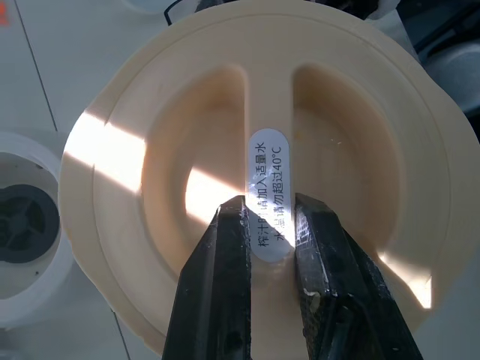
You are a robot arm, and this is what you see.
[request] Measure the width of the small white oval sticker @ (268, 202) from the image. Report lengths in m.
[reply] Best guess: 0.013 metres.
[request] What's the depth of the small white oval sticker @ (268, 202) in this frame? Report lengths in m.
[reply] 0.090 metres from the camera.
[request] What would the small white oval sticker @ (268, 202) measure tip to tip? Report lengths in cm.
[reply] Roughly 4.2 centimetres at its longest.
